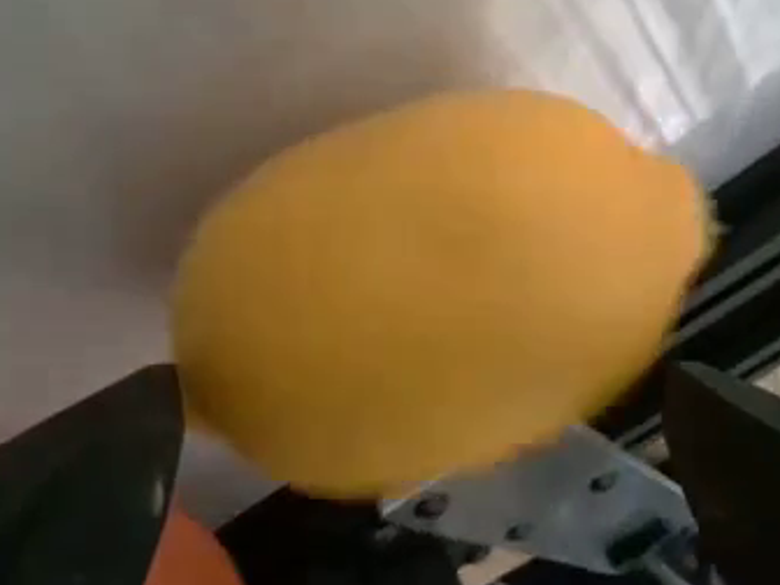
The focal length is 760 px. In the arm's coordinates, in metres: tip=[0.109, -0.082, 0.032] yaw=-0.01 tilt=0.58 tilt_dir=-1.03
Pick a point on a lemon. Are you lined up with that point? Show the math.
Lemon: at (439, 291)
Going straight down, the gripper lands at: (422, 400)
Gap right in the picture ≈ 0.003 m
Gap up in the picture ≈ 0.017 m
Picture right, in the arm's axes = (cos(yaw), sin(yaw)) = (cos(-0.01), sin(-0.01)) = (1.000, -0.010)
Picture up, in the arm's axes = (-sin(yaw), cos(yaw)) = (0.010, 1.000)
Move = gap right × picture right + gap up × picture up = 0.003 × (1.000, -0.010) + 0.017 × (0.010, 1.000) = (0.003, 0.017) m
Goal = tip + move = (0.109, -0.082) + (0.003, 0.017) = (0.112, -0.065) m
Distance to move = √(0.003² + 0.017²) = 0.017 m
Lined up (within 0.02 m)? 0.017 < 0.02, so yes
